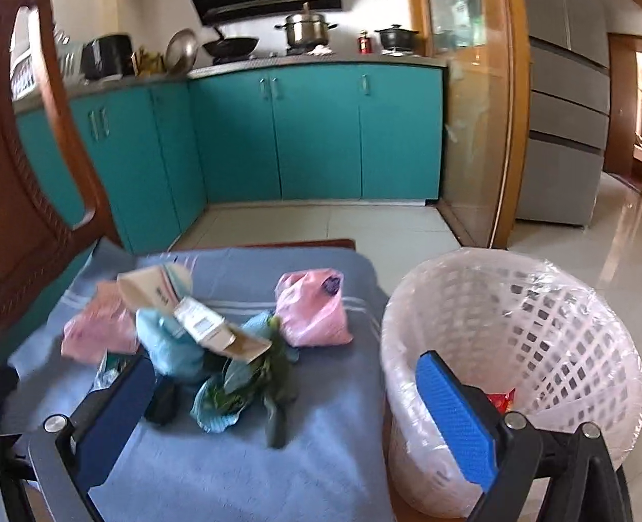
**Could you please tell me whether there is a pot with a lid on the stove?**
Yes, there is.

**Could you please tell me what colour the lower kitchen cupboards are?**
Teal green

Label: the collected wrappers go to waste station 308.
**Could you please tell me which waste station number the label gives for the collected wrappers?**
The label gives waste station 308.

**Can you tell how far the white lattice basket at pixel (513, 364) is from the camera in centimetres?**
Around 36.4 cm.

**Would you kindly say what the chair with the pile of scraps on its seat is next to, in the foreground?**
The chair is next to a white lattice waste basket.

